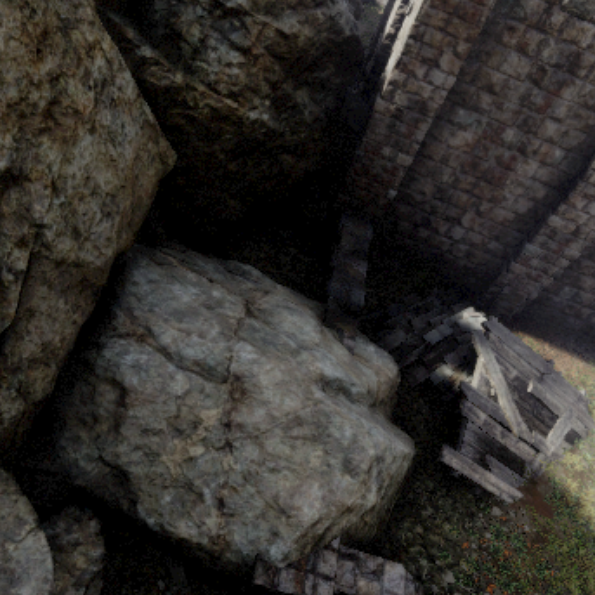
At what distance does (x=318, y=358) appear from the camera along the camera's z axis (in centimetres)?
1042

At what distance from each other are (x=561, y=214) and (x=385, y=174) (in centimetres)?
441

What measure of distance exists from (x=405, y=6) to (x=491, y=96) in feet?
16.1

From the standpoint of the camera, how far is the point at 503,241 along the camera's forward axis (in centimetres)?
1508

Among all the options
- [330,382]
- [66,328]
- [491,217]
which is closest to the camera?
[66,328]

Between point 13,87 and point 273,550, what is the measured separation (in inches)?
290

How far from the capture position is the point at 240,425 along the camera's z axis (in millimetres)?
8864

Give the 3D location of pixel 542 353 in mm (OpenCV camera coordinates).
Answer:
(7037, 1657, 15614)

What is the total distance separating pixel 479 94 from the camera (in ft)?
41.7

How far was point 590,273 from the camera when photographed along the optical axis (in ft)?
49.9

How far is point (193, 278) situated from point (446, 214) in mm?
7366

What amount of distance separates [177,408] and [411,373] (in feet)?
20.7

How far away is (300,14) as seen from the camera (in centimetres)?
1197

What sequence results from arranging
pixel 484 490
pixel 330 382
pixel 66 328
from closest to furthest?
1. pixel 66 328
2. pixel 330 382
3. pixel 484 490

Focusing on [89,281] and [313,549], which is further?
[89,281]

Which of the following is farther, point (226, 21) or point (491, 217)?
point (491, 217)

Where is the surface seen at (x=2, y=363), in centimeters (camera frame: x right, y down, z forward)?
(-404, 95, 771)

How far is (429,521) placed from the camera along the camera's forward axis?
10419mm

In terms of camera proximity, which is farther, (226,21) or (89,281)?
(226,21)

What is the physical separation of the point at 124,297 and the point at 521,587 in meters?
9.23

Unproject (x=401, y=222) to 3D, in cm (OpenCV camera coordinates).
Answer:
(286, -193, 1538)

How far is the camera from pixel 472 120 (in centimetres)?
1311

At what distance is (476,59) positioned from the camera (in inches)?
483
